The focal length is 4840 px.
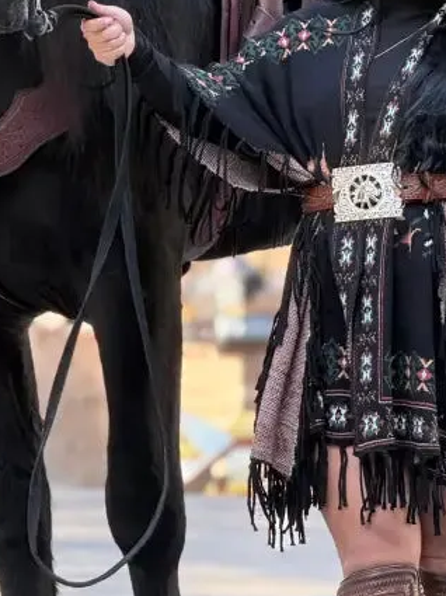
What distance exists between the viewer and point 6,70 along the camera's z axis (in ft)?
30.7

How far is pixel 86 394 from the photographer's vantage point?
80.4 feet

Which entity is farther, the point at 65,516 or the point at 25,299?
the point at 65,516

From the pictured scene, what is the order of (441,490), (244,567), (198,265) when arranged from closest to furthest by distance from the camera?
(441,490) < (244,567) < (198,265)

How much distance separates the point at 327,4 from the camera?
9.11 m

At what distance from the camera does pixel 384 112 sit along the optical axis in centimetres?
866

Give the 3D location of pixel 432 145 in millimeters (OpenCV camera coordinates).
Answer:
(369, -269, 8497)

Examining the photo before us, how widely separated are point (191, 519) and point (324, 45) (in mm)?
13244

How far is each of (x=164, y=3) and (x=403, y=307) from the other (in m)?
1.56

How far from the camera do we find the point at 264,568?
18816 mm

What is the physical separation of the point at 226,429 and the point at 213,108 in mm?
15912

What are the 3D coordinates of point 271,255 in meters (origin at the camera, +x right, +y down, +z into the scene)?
(0.42, -0.36, 41.68)

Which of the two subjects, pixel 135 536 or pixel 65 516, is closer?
pixel 135 536

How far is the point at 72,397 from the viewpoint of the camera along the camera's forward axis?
80.7 ft

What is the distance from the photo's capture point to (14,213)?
31.0ft

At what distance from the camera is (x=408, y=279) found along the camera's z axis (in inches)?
336

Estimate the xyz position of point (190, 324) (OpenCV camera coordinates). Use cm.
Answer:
(-21, 17, 3069)

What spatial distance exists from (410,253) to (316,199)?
13.9 inches

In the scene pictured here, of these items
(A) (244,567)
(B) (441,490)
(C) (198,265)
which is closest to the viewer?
(B) (441,490)

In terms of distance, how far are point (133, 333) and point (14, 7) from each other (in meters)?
1.42

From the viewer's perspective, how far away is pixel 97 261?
920cm

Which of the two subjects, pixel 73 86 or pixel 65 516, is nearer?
pixel 73 86

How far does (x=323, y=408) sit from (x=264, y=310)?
19750 millimetres
